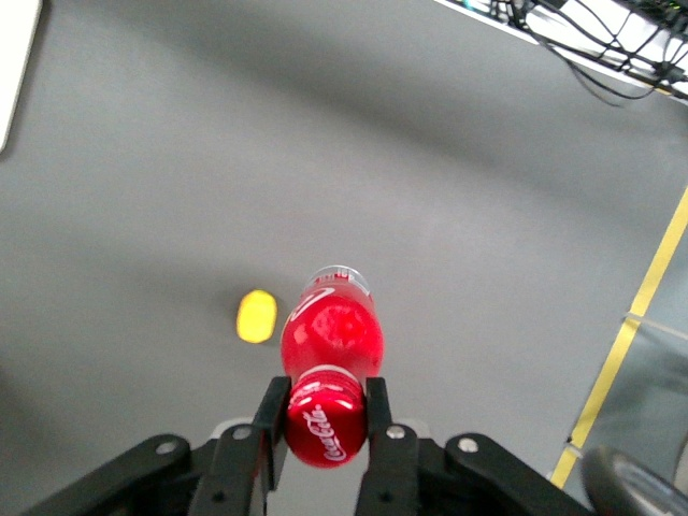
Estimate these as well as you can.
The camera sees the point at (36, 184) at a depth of 23.8 in.
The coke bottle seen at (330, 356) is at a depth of 6.4 in.
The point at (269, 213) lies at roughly 24.4 in from the camera.
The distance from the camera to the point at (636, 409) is 26.7 in.
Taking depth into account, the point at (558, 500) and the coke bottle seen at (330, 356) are 3.8 in apart.
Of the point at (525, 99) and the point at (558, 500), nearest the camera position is the point at (558, 500).
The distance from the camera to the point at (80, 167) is 23.7 in.
